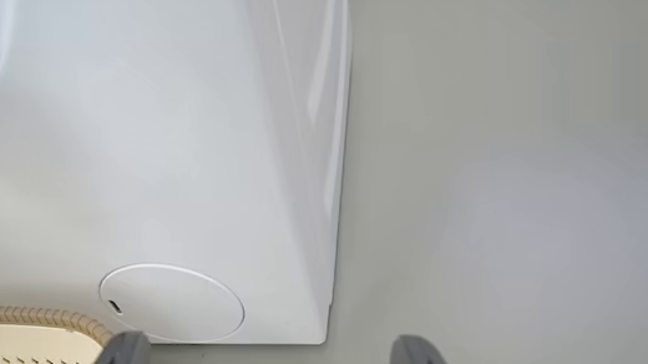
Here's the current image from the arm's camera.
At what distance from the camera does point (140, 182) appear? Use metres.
0.324 metres.

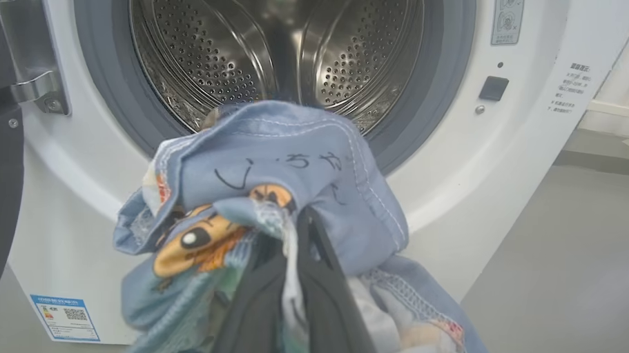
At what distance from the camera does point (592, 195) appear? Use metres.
1.078 metres.

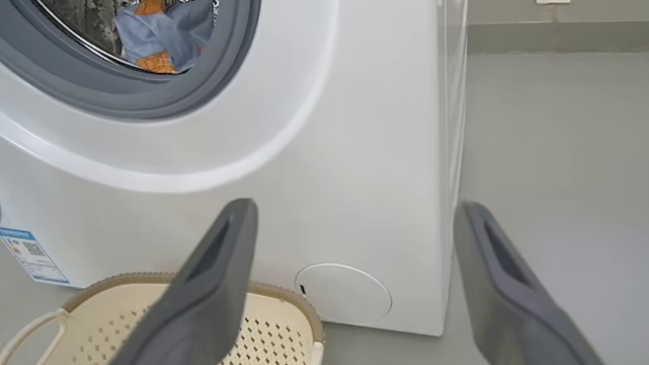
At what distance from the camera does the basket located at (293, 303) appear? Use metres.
0.462 metres.

